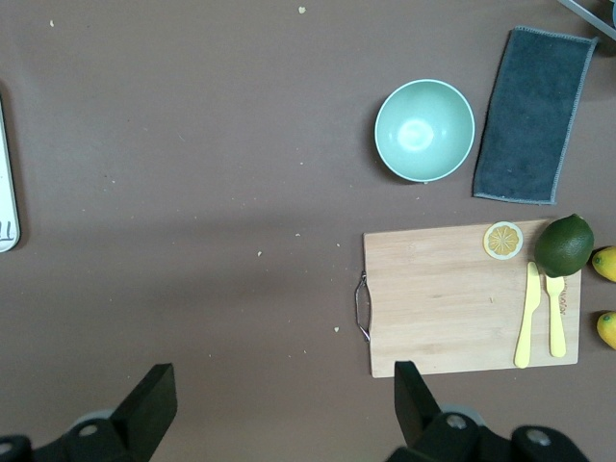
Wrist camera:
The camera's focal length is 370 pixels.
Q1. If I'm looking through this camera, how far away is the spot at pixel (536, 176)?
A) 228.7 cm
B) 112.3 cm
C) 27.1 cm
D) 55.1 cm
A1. D

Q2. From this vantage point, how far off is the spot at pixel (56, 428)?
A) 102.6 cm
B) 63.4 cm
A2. B

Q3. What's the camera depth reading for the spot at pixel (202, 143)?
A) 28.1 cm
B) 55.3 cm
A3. B

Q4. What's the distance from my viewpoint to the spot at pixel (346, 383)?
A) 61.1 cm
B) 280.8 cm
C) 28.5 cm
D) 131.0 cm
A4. A

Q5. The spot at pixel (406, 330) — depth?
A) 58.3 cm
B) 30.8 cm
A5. A

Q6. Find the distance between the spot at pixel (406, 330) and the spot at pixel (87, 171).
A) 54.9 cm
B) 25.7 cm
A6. A

